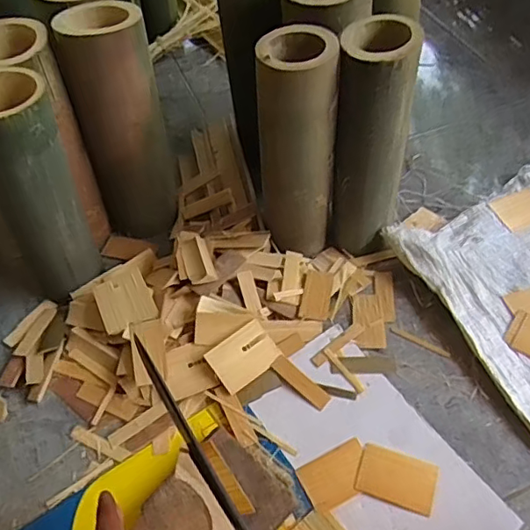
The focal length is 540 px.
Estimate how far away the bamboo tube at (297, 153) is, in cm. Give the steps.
Endpoints: (297, 25), (297, 252)
Actual span ≈ 25.4 cm
Span in the image = 252 − 25 = 227 px
Depth = focal length × actual span / span in the image = 540 × 25.4 / 227 = 60.4 cm
